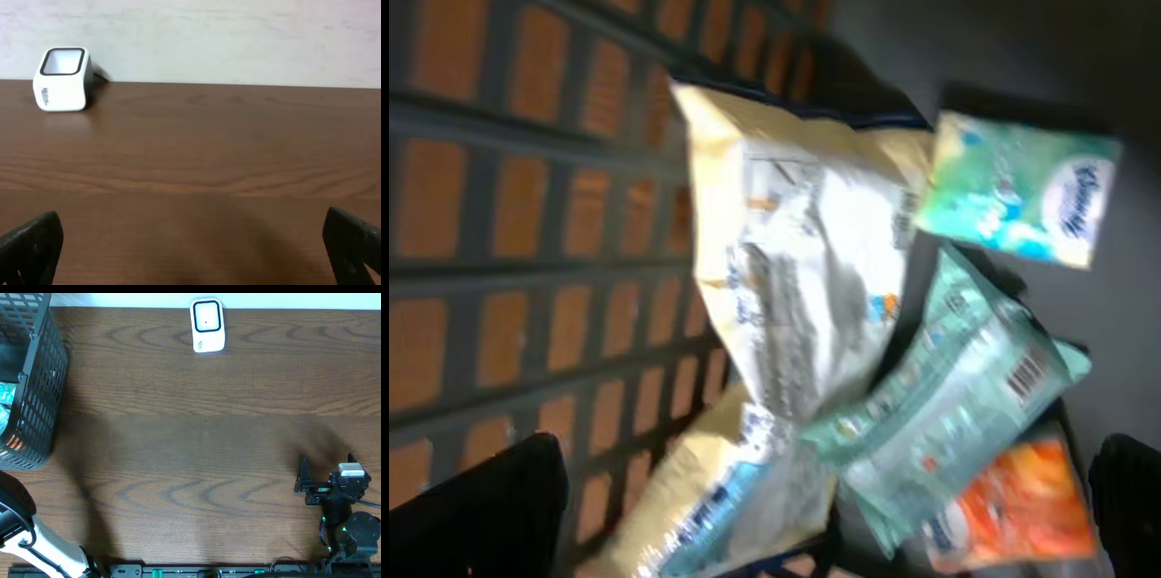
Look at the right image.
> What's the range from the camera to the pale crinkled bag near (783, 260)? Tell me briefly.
I'd say 18.3 cm.
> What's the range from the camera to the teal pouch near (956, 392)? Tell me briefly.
I'd say 23.2 cm.
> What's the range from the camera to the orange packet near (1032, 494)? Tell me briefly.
I'd say 23.0 cm.
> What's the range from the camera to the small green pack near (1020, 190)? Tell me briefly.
I'd say 22.7 cm.
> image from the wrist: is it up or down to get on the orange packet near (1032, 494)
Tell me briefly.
Looks like down.
